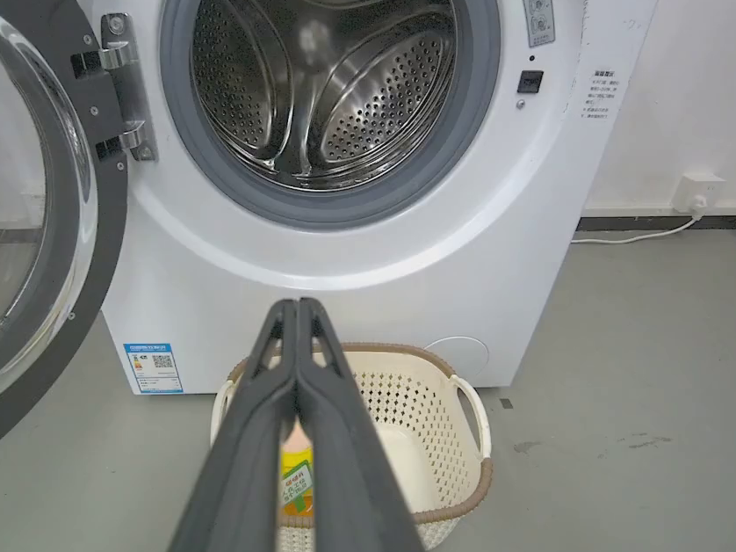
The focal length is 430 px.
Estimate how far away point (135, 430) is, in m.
0.662
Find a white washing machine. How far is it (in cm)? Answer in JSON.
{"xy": [166, 153], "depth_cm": 47.3}
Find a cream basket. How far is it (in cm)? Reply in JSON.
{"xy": [407, 381], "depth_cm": 60.8}
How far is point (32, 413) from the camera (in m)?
0.684
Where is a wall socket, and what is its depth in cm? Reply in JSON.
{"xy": [701, 184], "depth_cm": 102.6}
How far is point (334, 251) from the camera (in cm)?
54.3
